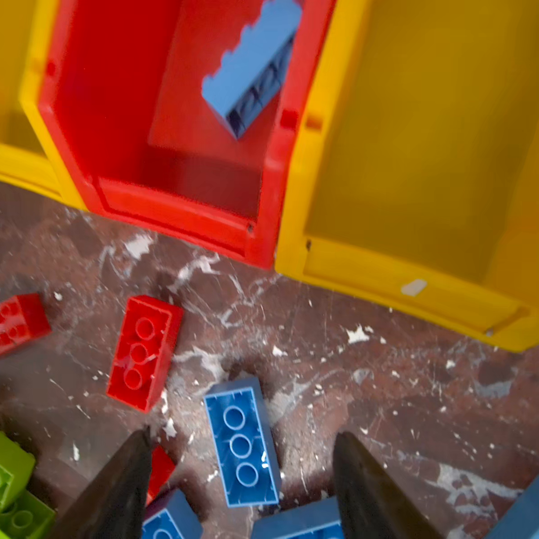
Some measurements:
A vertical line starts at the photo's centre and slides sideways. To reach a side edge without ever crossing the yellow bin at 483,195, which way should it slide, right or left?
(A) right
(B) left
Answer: (B)
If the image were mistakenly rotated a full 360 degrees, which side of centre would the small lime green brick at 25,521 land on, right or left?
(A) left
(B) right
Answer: (A)
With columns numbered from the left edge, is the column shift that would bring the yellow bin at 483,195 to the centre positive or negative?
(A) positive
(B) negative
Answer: (B)
